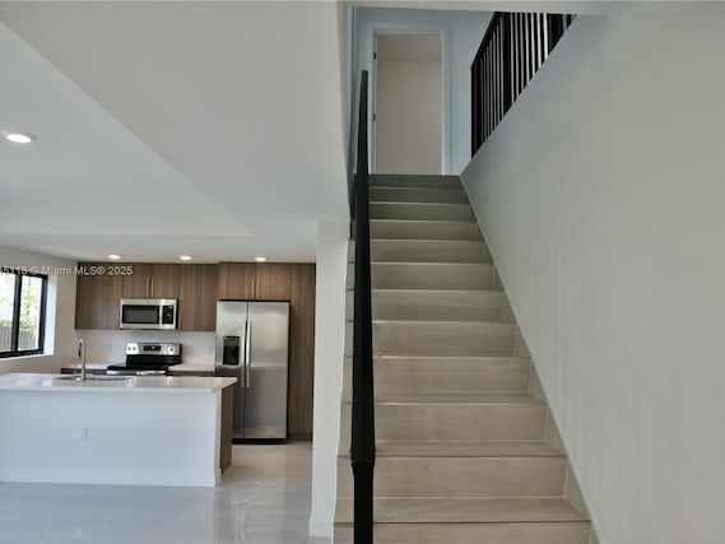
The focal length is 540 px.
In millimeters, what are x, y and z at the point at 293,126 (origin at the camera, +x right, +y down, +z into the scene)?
(-253, -536, 2015)

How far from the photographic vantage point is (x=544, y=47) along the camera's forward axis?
2966mm

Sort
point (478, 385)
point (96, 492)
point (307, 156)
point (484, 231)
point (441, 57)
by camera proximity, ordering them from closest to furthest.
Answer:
point (307, 156) → point (478, 385) → point (484, 231) → point (96, 492) → point (441, 57)

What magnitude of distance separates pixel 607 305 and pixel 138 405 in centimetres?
434

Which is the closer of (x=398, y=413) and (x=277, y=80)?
(x=277, y=80)

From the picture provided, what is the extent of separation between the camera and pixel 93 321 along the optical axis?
7275mm

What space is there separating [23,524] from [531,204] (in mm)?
4055

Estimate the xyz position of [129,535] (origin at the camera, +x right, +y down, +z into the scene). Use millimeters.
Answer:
(-1557, 1763, 3682)

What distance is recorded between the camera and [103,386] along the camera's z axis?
16.0 feet

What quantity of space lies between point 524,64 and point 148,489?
4.46m

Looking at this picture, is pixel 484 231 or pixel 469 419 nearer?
pixel 469 419

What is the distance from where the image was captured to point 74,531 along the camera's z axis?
3760mm

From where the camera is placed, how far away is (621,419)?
1792 millimetres

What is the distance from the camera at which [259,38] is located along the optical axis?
1.38 m

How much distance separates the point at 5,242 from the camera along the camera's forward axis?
215 inches

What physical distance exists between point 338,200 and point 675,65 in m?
2.09

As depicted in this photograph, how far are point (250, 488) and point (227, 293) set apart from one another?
9.27 feet

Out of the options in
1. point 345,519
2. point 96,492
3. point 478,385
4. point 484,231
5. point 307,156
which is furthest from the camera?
point 96,492

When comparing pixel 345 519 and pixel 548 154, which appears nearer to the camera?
pixel 345 519

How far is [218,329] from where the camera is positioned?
6738mm

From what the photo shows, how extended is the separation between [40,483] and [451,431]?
4174 mm

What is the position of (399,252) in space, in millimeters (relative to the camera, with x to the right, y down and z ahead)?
(255, -131, 3731)

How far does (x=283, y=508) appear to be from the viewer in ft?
14.0
